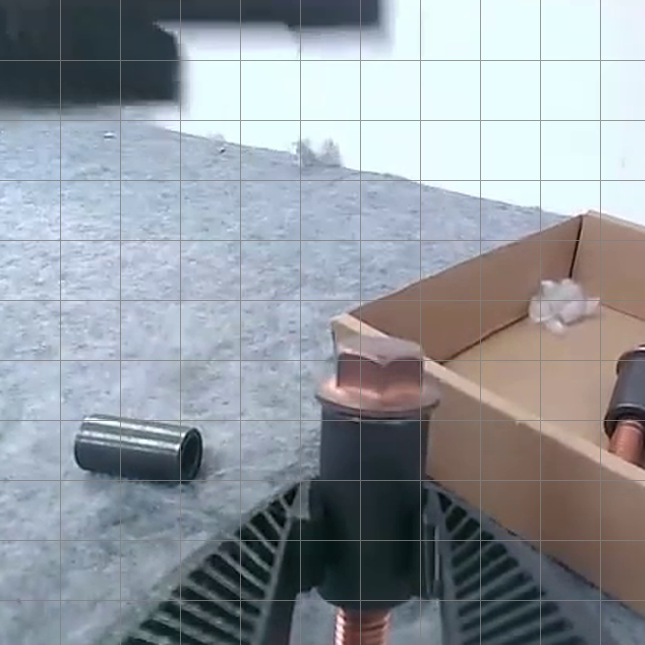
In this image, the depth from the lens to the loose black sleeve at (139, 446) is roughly twenty centimetres.
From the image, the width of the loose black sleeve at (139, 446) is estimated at two centimetres.
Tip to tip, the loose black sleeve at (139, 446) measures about four centimetres.
